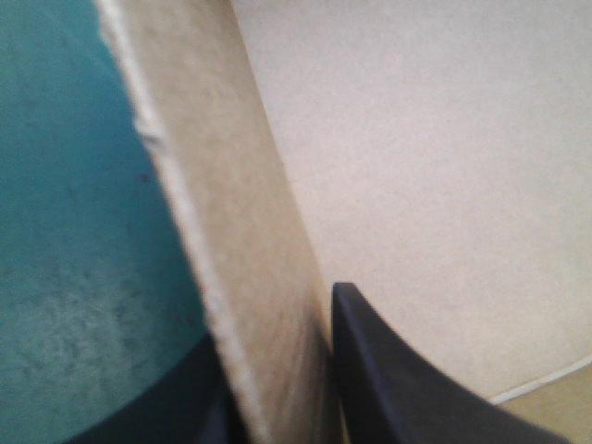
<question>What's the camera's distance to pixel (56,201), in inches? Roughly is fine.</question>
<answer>Pixel (56,201) appears at a camera distance of 7 in.</answer>
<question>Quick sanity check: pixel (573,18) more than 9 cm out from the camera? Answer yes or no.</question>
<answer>yes</answer>
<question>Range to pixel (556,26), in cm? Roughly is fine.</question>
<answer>The distance from the camera to pixel (556,26) is 18 cm.</answer>
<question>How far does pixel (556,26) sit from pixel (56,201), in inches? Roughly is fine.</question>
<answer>The distance from pixel (56,201) to pixel (556,26) is 8 in.</answer>
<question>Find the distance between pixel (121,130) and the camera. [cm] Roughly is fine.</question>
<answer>The camera sees pixel (121,130) at a depth of 18 cm.</answer>
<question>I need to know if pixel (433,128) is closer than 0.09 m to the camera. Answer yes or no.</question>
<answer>no</answer>
